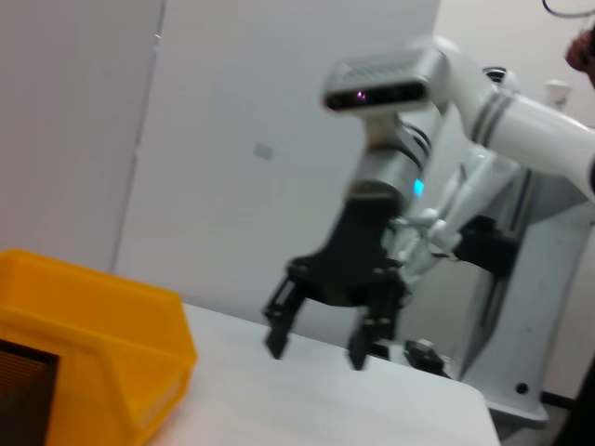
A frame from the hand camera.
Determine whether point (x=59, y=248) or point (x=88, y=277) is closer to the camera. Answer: point (x=88, y=277)
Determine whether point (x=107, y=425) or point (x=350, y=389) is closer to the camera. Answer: point (x=107, y=425)
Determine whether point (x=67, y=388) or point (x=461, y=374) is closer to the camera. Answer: point (x=67, y=388)
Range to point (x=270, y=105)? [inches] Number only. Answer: 33.7
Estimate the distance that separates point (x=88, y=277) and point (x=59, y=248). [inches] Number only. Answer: 8.4
